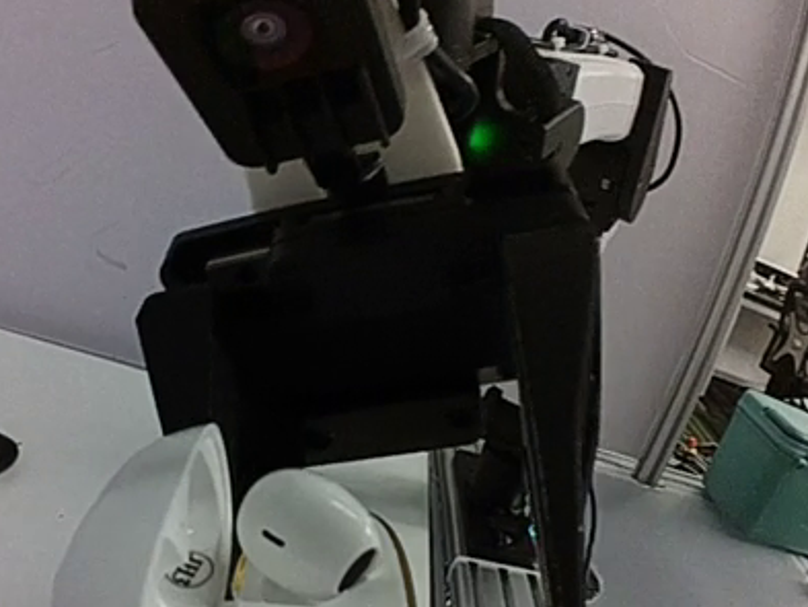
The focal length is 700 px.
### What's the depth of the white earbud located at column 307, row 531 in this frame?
~9 cm

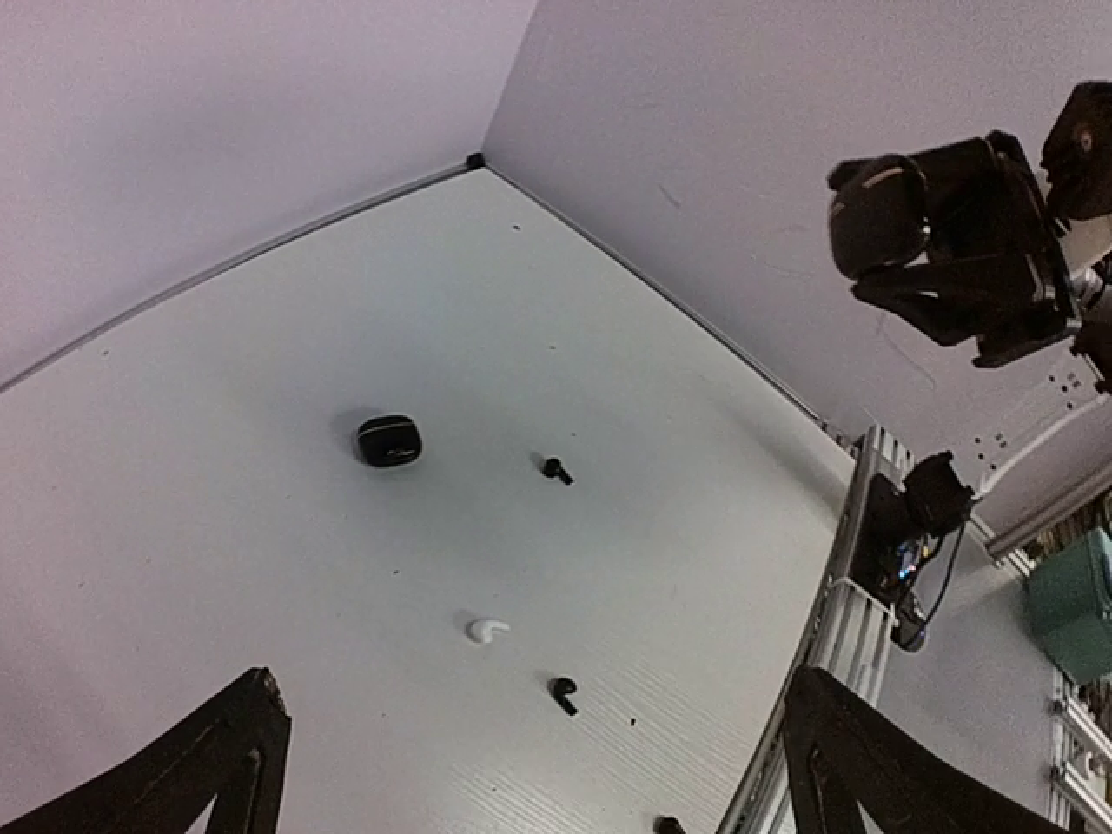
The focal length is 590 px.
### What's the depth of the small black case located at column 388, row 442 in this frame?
~49 cm

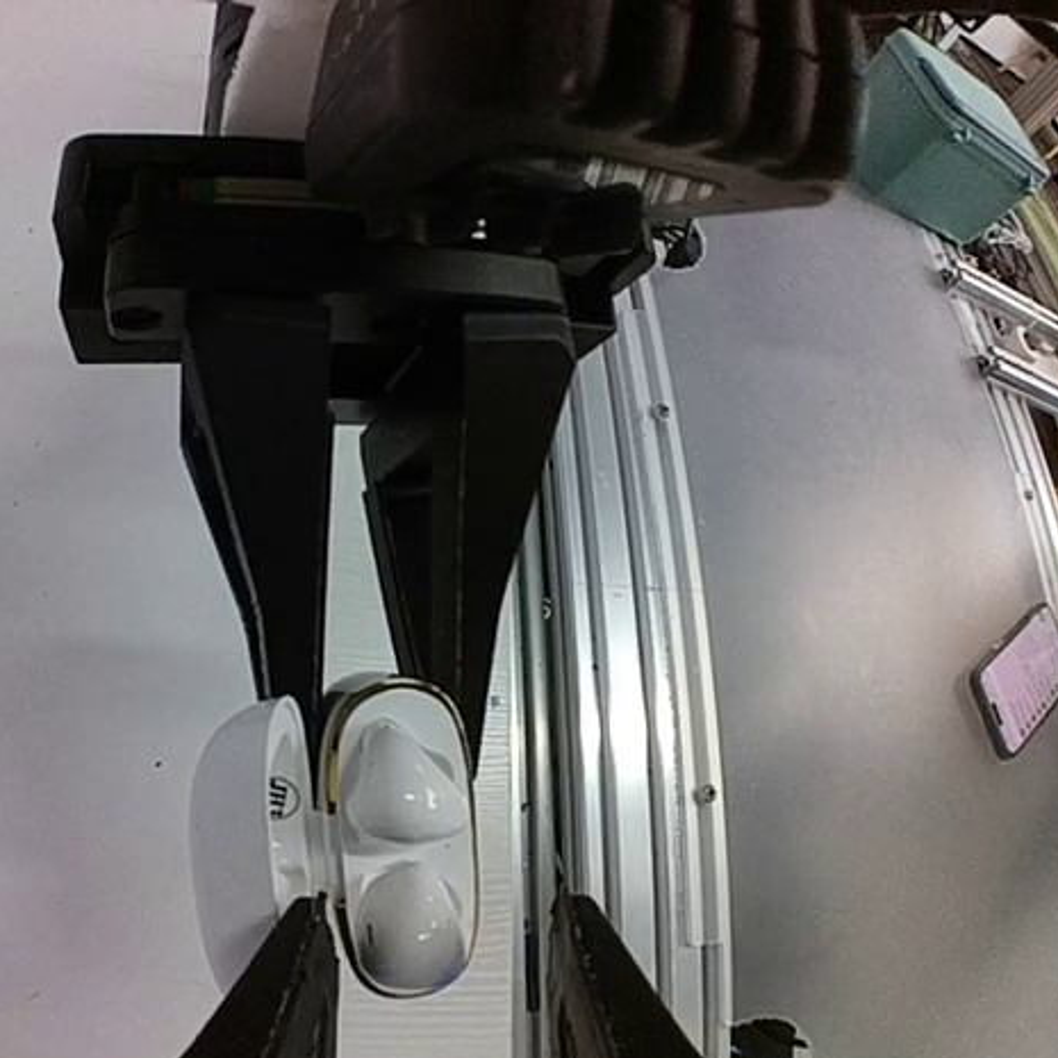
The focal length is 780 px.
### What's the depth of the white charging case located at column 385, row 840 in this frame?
~10 cm

